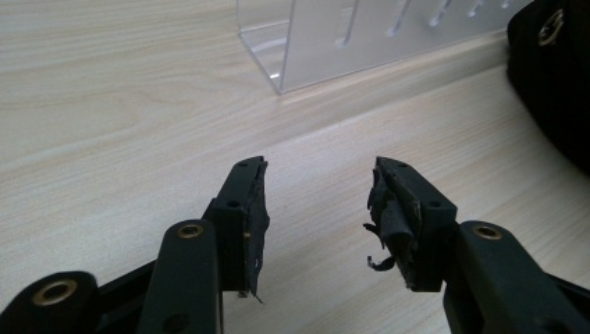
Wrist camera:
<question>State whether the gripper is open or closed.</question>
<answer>The gripper is open.</answer>
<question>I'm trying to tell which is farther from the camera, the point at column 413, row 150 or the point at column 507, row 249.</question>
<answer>point at column 413, row 150</answer>
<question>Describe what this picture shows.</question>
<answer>A black two-fingered gripper with worn, peeling pads is held over a pale wood-grain surface, with a clear plastic piece with slots at the top and a black object at the right edge.</answer>
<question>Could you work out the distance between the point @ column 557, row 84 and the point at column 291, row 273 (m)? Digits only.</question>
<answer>0.207</answer>
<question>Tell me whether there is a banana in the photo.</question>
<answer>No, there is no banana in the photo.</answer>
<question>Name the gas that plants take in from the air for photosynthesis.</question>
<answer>Plants take in carbon dioxide for photosynthesis.</answer>
